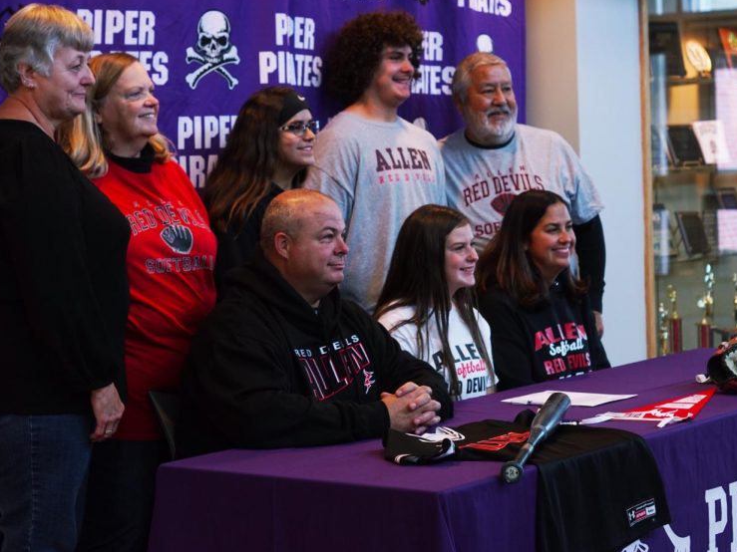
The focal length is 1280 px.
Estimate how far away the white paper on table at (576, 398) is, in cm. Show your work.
Opposite edges: (502, 400), (635, 395)
Real size ≈ 34.6 cm
Size in pixels = √((635 - 502)² + (400 - 395)²) = 133 px
Depth = focal length × real size / size in pixels = 1280 × 34.6 / 133 = 333.0 cm
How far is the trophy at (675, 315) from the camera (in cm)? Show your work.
Opposite edges: (672, 285), (674, 352)
Real size ≈ 31.7 cm
Size in pixels = √((674 - 672)² + (352 - 285)²) = 67 px
Depth = focal length × real size / size in pixels = 1280 × 31.7 / 67 = 605.6 cm
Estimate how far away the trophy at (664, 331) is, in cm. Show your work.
Opposite edges: (662, 302), (664, 355)
Real size ≈ 24.5 cm
Size in pixels = √((664 - 662)² + (355 - 302)²) = 53 px
Depth = focal length × real size / size in pixels = 1280 × 24.5 / 53 = 591.7 cm
